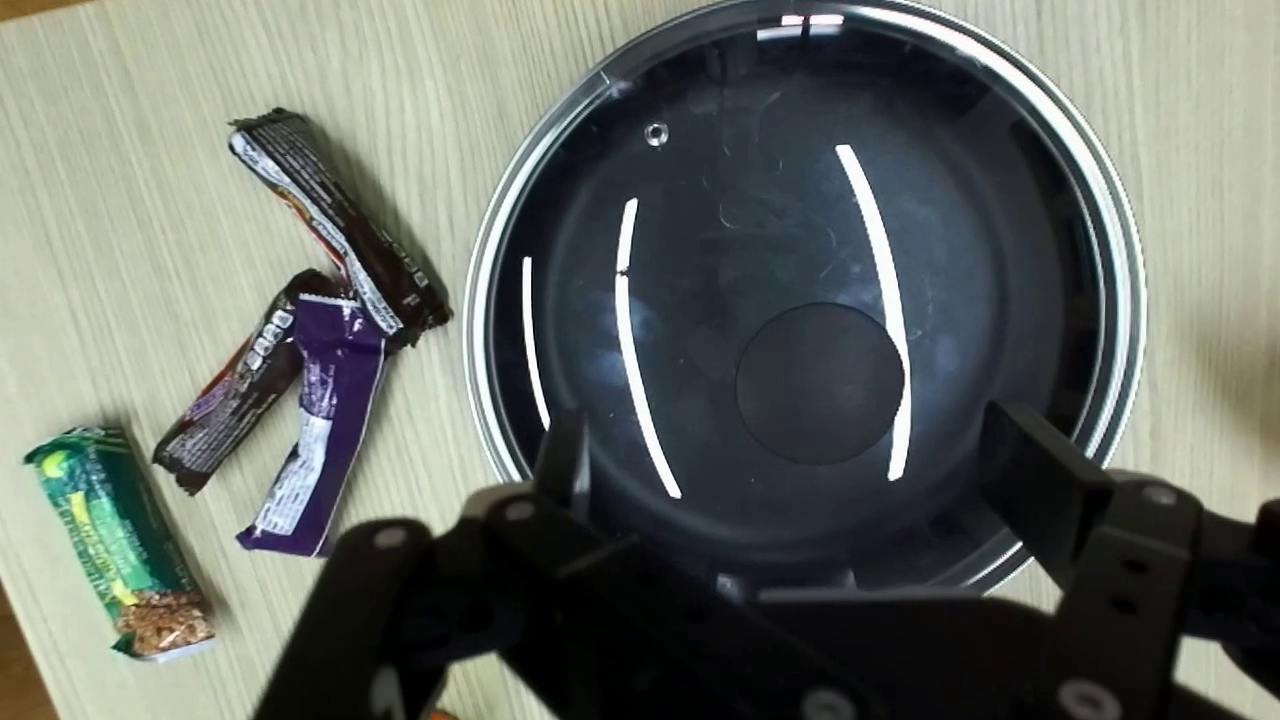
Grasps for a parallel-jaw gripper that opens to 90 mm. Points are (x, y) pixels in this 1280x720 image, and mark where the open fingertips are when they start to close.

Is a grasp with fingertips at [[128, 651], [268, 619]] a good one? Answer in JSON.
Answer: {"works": false, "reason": "slips"}

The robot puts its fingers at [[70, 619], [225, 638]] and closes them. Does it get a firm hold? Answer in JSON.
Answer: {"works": false, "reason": "off_balance"}

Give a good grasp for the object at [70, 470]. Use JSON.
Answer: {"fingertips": [[67, 553], [206, 527]]}

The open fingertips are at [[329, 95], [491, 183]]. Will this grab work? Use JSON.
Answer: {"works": false, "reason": "misses"}

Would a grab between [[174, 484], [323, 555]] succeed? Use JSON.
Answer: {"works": false, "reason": "slips"}

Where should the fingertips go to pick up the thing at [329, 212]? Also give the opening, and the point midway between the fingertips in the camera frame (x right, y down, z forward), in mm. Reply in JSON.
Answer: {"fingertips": [[241, 317], [397, 397]], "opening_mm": 87, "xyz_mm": [-166, 3, 370]}

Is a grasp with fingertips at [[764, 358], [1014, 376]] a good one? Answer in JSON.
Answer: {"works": false, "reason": "finger_hits_object"}

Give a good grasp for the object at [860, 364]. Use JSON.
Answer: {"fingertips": [[717, 424], [900, 308]]}

